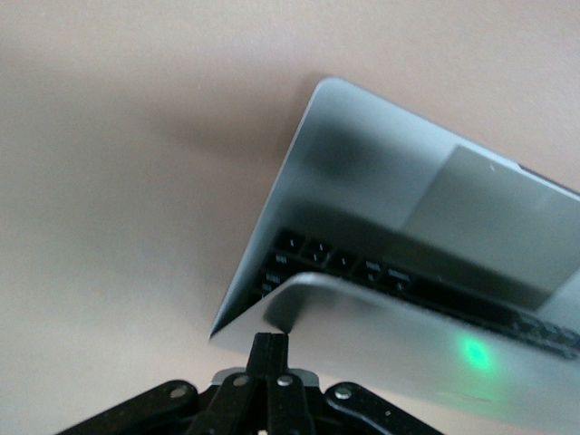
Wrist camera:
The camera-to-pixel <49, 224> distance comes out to 22.4 cm.
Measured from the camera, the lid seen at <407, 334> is 20.1 cm away.
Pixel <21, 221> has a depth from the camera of 22.3 cm.
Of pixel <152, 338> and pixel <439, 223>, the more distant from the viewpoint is pixel <152, 338>.
